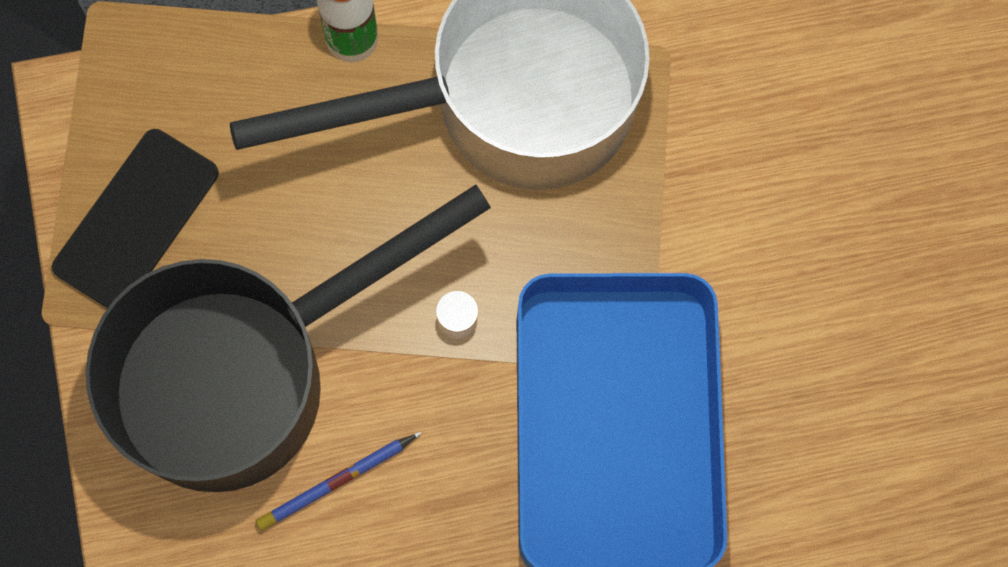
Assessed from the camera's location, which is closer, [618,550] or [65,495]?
[618,550]

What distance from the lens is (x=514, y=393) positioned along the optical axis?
130.9 cm

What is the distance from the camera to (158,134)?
1347 mm

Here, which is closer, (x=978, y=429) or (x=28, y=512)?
(x=978, y=429)

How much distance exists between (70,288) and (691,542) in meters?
0.544

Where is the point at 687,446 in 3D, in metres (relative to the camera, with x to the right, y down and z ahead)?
(0.147, 0.131, 1.297)

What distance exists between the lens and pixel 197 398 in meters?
1.298

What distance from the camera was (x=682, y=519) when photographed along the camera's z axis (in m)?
1.283

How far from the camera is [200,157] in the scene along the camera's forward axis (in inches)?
52.87

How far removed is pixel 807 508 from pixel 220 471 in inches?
18.49

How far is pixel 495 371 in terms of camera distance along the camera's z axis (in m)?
1.313

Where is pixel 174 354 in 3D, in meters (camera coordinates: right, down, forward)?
(-0.267, 0.057, 1.307)

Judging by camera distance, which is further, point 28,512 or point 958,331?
point 28,512

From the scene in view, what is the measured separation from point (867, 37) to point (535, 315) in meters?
0.380

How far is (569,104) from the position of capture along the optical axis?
136.4 cm

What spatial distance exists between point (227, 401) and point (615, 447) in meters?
0.314

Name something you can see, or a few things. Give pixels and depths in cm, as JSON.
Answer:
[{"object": "phone", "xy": [135, 217], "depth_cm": 132.9}, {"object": "pot", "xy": [509, 89], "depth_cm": 136.7}]

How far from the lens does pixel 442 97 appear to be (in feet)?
4.175
